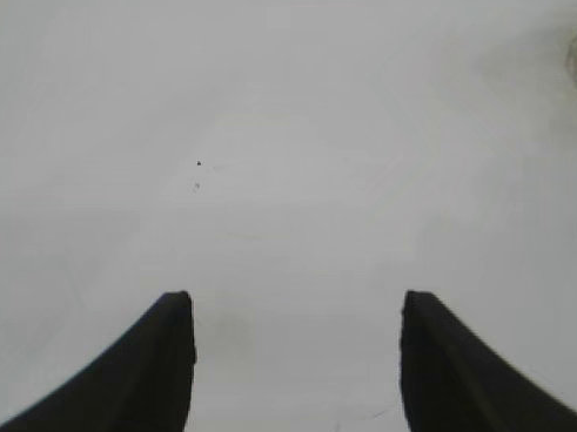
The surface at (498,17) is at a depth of 51cm.
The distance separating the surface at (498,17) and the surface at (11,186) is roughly 41cm.
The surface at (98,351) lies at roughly 36cm from the camera.
